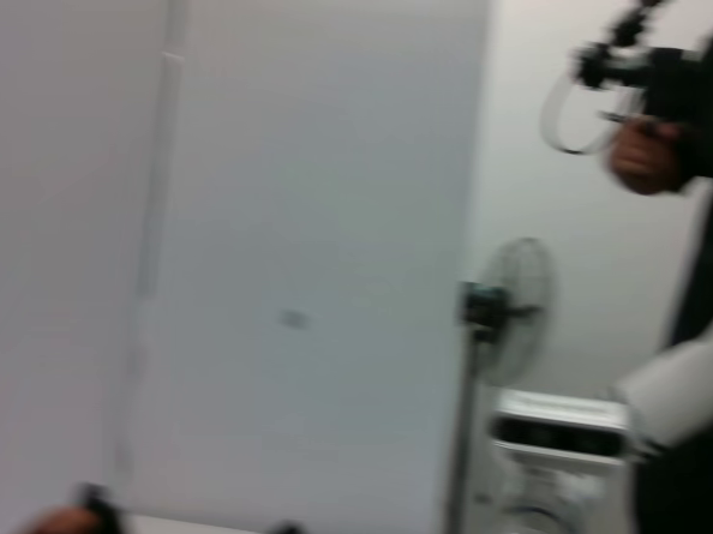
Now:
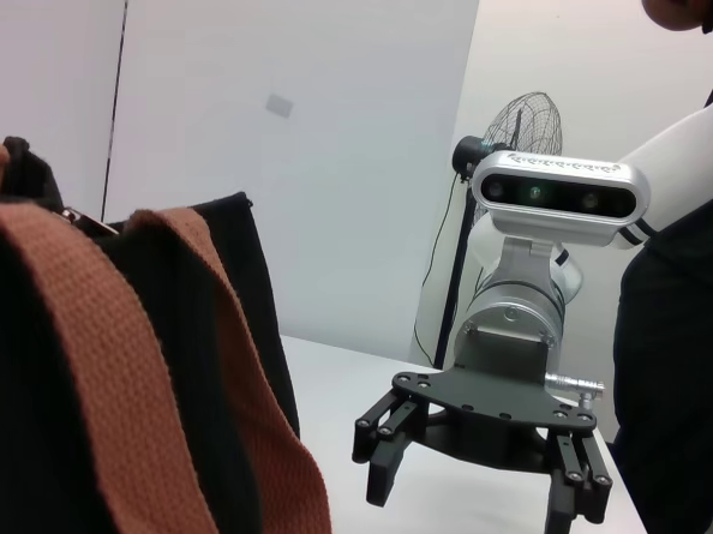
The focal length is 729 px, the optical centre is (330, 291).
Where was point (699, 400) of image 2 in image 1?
out of view
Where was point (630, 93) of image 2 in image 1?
[608, 232]
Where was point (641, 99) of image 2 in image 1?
[619, 237]
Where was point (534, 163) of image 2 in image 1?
[540, 407]
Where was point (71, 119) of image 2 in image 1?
[99, 353]
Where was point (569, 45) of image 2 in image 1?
[543, 194]
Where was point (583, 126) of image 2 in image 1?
[568, 266]
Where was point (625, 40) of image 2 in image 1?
[596, 185]
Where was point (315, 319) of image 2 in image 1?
[340, 520]
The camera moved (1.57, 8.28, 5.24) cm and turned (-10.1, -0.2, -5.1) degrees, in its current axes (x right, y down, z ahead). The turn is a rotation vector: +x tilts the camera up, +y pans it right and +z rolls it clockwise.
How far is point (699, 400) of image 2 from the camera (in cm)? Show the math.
In image 1: out of view, so can't triangulate
Estimated depth ≈ 110.0 cm
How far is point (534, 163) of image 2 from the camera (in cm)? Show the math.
In image 1: (540, 407)
Lens distortion: small
Without the rotation = (540, 407) rotated by (10.1, 0.2, 5.1) degrees = (534, 296)
Disparity in y = 296 - 163 = 133 px
Pixels from centre = 296 - 291 = 5 px
Depth = (focal length · move down - pixels from centre · move ahead) / disparity = (729 · 8.28 - 5 · 5.24) / 133 = (6036.12 - 26.2) / 133 = 6009.92 / 133 = 45.2 cm
